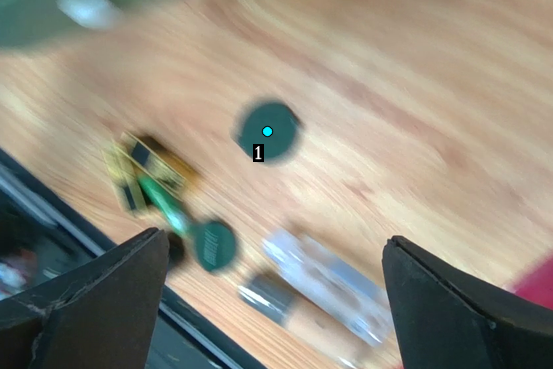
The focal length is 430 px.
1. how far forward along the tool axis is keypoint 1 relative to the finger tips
7.5 inches
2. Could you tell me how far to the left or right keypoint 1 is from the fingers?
left 0.2 inches
